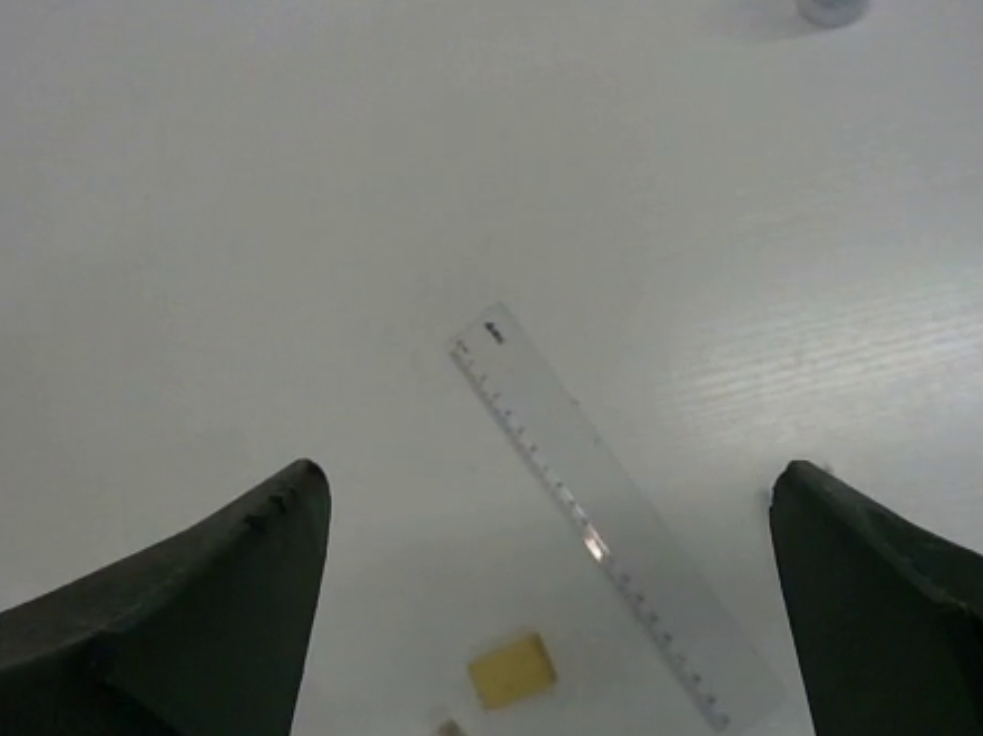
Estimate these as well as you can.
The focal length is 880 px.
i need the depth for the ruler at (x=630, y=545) around 37.6 cm
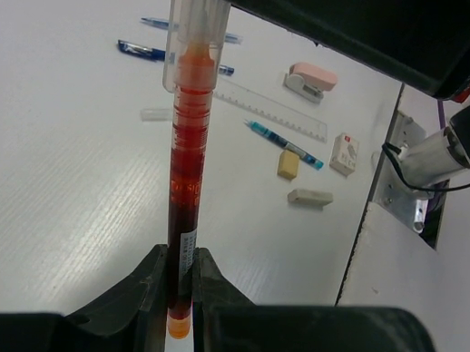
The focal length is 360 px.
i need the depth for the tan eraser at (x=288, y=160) around 44.5 cm
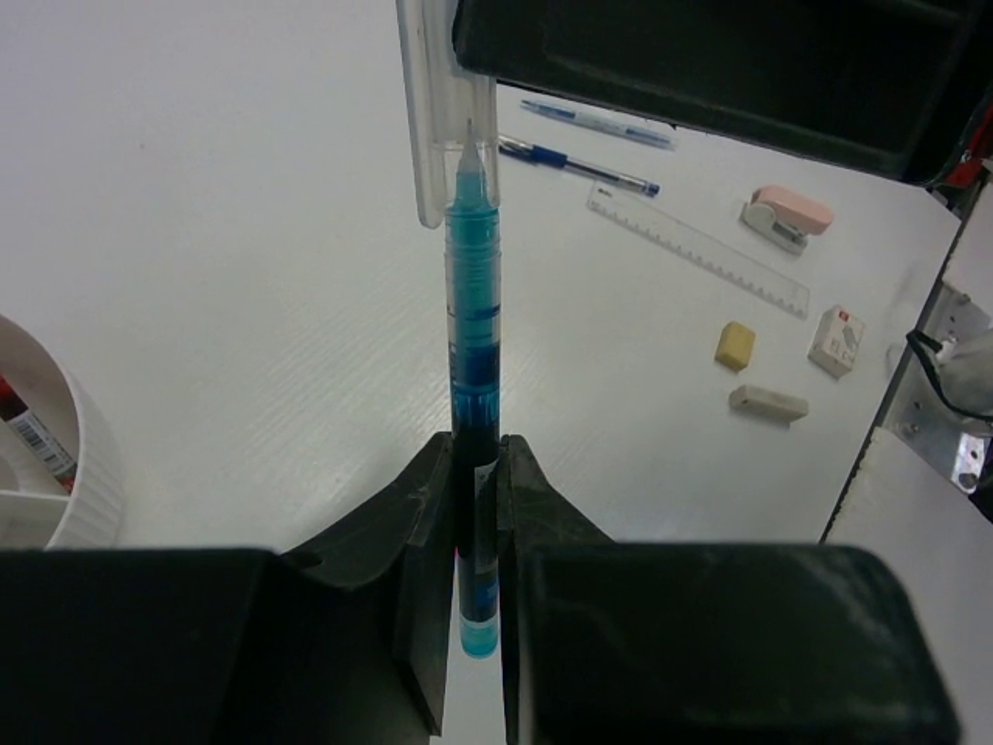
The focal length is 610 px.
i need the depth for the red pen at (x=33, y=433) around 24.5 cm
